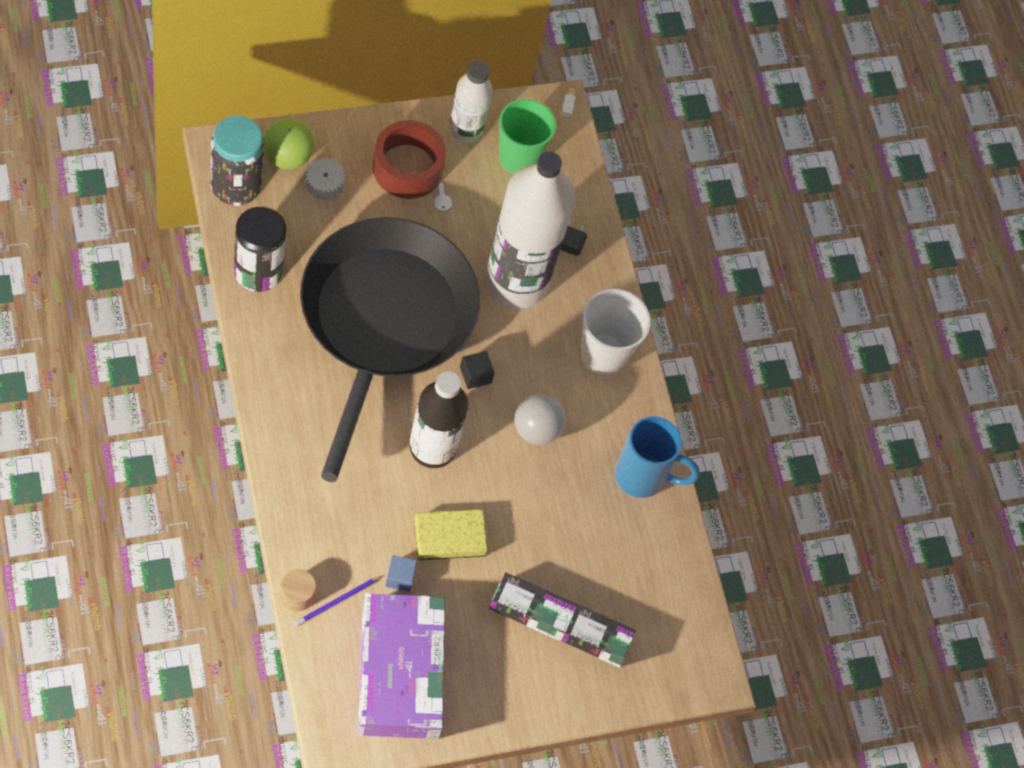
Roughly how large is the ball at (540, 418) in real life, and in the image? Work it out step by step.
Actual span ≈ 6.5 cm
Edge pixels: (540, 394), (540, 444)
Span in pixels = 444 - 394 = 50 px
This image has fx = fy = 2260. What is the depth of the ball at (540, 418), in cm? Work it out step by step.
Depth = focal length · actual span / span in pixels = 2260 · 6.5 / 50 = 293.8 cm
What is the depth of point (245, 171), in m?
2.997
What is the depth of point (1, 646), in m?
3.409
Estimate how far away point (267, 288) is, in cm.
302.1
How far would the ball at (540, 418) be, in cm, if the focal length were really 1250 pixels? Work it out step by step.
Depth = focal length · actual span / span in pixels = 1250 · 6.5 / 50 = 162.5 cm
